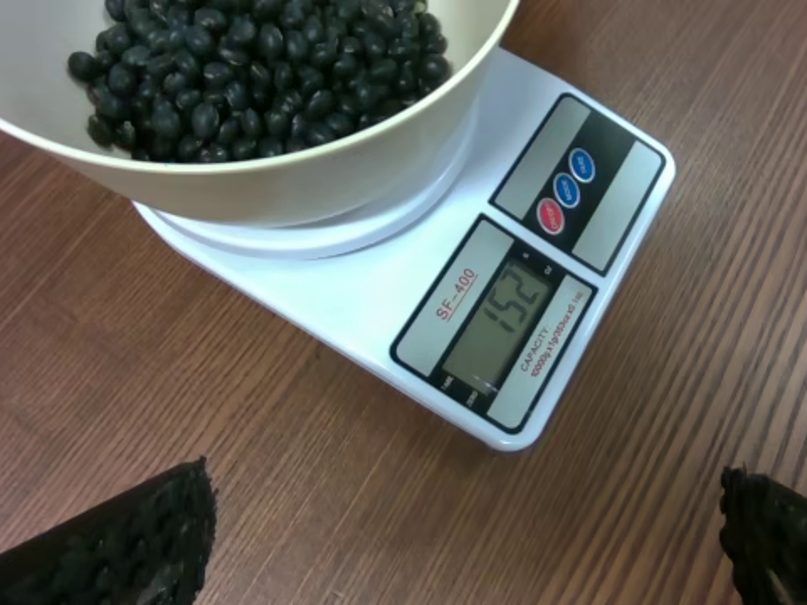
claw alignment to the bowl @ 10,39: Left by 143 mm and up by 72 mm.
the display @ 481,355 fingertip range: 109 mm.
end effector tip to the scale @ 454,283 distance: 121 mm.
the bowl camera distance: 165 mm.
